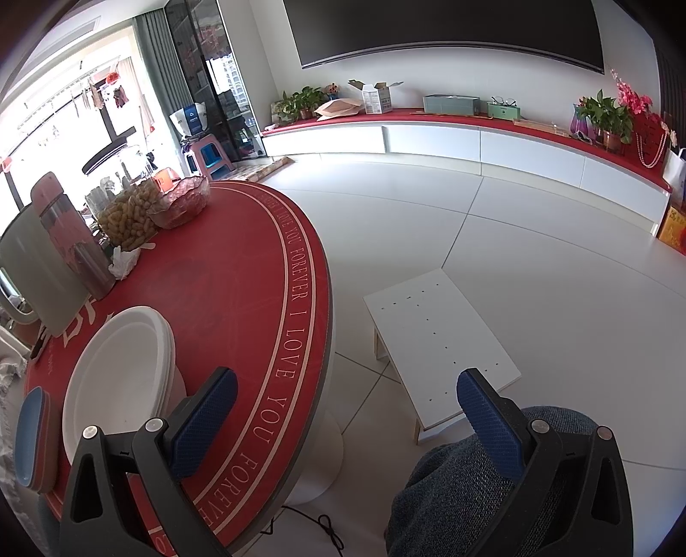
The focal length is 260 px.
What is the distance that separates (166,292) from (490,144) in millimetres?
1389

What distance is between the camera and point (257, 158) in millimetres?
2147

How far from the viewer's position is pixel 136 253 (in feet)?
1.071

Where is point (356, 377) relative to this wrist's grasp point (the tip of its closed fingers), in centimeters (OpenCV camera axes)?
(2.5, 16.3, 47.2)

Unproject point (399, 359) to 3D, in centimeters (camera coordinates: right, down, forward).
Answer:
(8.5, 10.6, 40.6)

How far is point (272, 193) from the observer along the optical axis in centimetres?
35.9

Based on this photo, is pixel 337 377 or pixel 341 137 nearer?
pixel 337 377

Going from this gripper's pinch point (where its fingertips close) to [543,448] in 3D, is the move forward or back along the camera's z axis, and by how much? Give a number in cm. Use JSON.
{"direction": "back", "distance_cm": 7.9}

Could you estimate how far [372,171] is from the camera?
1.393m

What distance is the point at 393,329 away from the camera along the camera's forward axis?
1.464 feet

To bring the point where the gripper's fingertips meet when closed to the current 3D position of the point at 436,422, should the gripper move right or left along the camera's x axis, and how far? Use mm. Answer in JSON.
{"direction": "right", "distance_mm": 126}

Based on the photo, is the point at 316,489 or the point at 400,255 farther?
the point at 400,255

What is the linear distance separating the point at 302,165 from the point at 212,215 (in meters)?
1.609

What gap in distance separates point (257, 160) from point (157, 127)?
6.648 feet

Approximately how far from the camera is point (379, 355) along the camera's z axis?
612mm

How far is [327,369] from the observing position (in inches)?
6.07

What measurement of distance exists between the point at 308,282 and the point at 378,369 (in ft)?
1.497

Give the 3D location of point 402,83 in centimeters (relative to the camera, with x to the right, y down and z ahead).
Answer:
(34.8, -129.0, 122.2)

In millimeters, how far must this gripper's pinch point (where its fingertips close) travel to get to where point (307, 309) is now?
68

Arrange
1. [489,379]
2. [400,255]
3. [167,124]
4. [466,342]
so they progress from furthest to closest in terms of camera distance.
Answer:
[167,124], [400,255], [466,342], [489,379]

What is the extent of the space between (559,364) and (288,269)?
65.9cm

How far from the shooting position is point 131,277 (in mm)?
302

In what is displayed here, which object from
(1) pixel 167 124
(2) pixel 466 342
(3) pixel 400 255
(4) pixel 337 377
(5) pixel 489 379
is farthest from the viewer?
(1) pixel 167 124

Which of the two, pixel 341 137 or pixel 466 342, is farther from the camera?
pixel 341 137

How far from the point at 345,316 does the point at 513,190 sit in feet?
3.355

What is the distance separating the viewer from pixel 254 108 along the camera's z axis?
1.666 metres

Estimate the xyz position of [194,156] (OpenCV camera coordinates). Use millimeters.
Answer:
(-1413, -1274, 1936)
